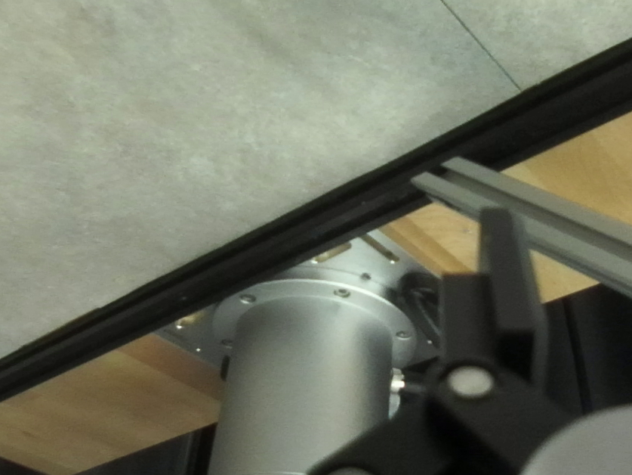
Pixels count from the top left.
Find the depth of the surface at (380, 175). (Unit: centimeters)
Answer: 39.0cm.
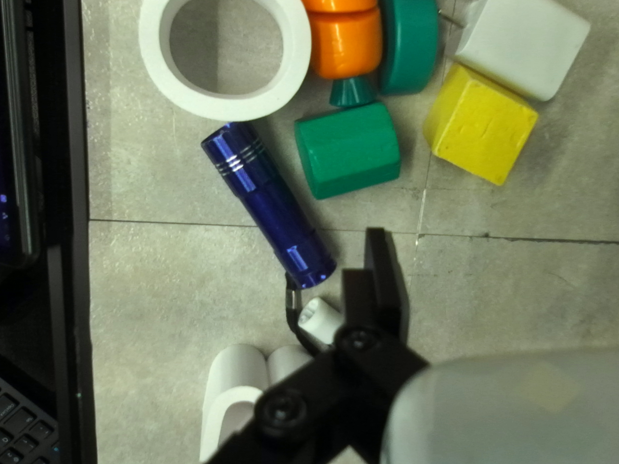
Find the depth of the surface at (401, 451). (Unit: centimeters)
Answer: 7.1cm.
